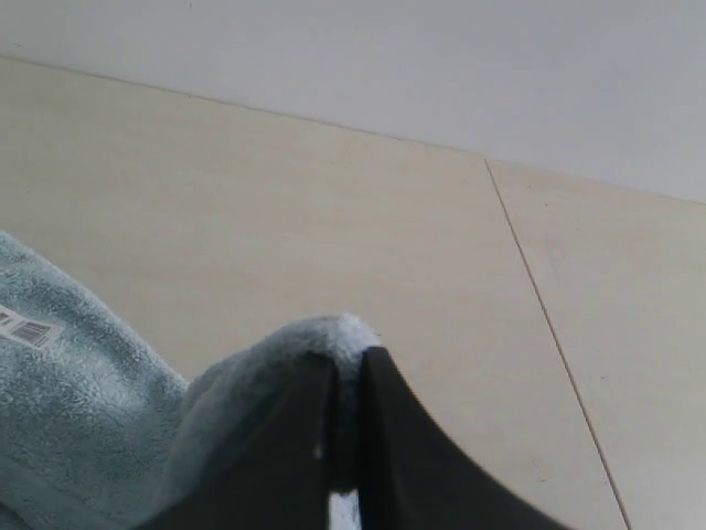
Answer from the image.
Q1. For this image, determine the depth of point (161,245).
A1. 18.2 in.

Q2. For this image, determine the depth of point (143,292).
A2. 16.8 in.

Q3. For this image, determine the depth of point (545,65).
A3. 24.2 in.

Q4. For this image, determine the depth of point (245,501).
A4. 2.5 in.

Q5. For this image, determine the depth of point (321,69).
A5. 23.4 in.

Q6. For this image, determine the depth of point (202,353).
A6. 16.1 in.

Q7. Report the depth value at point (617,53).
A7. 23.9 in.

